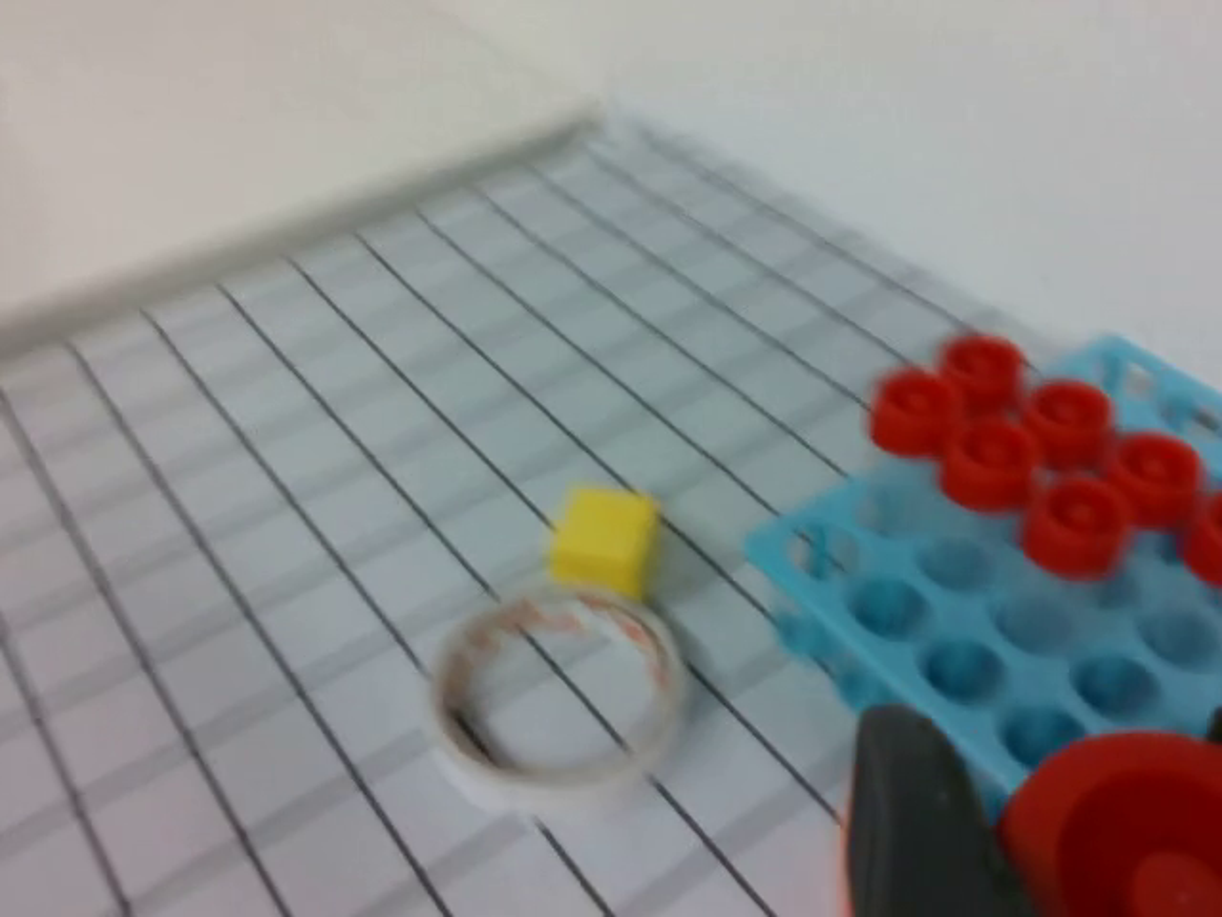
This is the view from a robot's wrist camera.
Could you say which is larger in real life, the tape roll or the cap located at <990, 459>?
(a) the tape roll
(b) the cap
a
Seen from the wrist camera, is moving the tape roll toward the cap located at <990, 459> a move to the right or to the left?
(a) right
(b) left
a
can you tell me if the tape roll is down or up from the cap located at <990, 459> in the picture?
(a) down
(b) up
a
